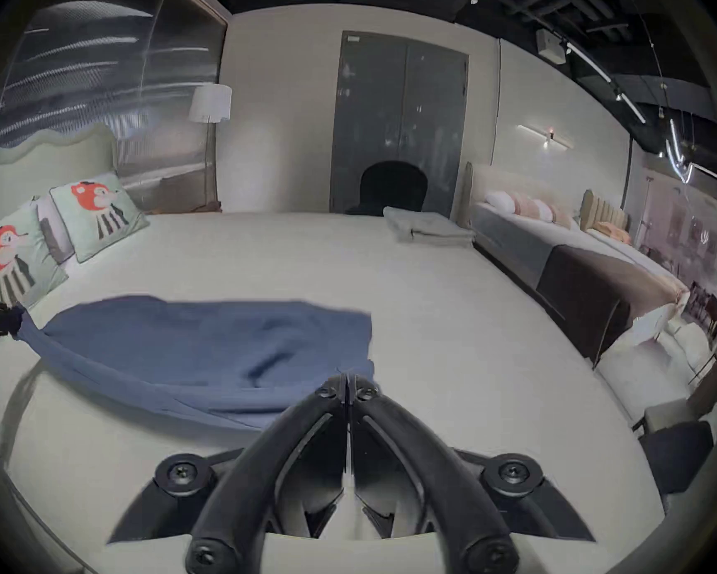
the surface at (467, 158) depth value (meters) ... 2.30
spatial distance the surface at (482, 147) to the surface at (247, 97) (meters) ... 2.73
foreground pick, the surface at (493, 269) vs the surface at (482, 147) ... surface at (493, 269)
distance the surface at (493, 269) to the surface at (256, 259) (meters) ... 0.68
